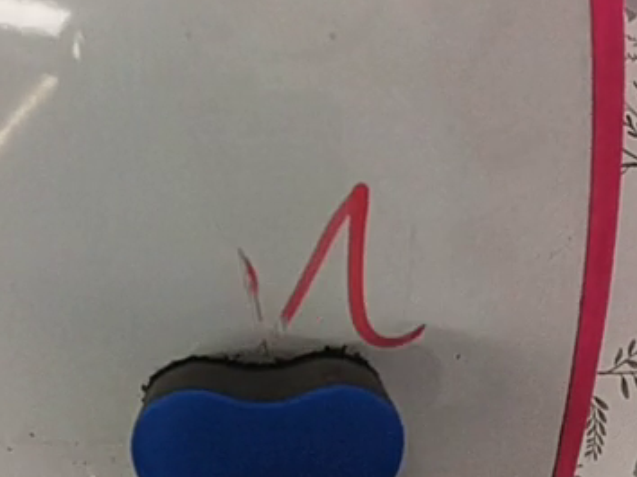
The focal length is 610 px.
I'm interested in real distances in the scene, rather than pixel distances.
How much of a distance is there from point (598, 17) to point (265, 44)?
48mm

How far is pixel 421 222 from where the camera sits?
8.9 cm

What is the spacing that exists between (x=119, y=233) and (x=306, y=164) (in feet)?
0.089

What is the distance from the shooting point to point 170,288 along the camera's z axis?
8.7 cm

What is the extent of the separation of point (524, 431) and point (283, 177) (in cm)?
7.6

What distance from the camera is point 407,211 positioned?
88 millimetres

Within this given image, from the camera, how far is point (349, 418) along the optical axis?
3.17 inches

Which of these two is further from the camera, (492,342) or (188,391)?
(492,342)

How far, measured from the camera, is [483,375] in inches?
4.21

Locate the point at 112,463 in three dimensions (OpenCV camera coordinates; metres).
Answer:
(-0.036, 0.041, 0.102)

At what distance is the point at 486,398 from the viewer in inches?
4.35

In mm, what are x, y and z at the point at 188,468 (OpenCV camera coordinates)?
(-17, 32, 79)

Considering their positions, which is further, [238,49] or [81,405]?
[81,405]

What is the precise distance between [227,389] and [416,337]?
0.034 m

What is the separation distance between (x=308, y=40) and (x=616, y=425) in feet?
0.839

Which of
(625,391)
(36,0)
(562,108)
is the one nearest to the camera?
(36,0)

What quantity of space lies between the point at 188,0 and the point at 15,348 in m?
0.059

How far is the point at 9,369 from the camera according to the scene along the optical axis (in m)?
0.089

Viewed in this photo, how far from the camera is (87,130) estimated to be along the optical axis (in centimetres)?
7.3

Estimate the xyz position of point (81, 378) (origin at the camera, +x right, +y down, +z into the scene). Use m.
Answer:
(-0.038, 0.023, 0.092)

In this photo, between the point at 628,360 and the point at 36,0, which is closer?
the point at 36,0

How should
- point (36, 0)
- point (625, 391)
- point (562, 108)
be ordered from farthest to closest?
1. point (625, 391)
2. point (562, 108)
3. point (36, 0)

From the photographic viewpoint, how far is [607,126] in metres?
0.088
